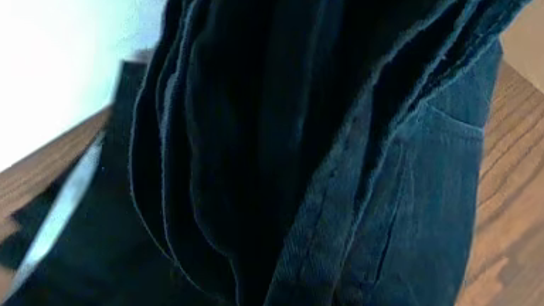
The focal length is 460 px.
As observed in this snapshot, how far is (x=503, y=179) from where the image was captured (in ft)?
1.37

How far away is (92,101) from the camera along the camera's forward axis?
1.390ft

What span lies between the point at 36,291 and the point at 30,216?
0.215 feet

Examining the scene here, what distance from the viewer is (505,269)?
386 millimetres

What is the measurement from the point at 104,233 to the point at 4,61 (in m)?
0.15

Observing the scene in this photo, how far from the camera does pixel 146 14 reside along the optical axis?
38.4 cm

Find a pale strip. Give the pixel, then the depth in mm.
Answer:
(64, 207), 401 mm

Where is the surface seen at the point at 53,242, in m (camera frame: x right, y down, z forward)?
(-0.185, 0.076, 0.391)

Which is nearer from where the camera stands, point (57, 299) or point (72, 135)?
point (57, 299)

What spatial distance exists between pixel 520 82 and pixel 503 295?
0.706 ft

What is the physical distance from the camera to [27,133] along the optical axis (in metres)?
0.40

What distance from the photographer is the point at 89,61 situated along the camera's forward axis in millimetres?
384

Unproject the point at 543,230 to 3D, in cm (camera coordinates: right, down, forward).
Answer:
(23.9, 6.8, 40.0)

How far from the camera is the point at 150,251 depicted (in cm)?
38.1

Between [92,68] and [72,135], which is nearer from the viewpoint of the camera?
[92,68]

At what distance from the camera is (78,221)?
39.4 cm

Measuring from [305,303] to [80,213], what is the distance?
363 mm
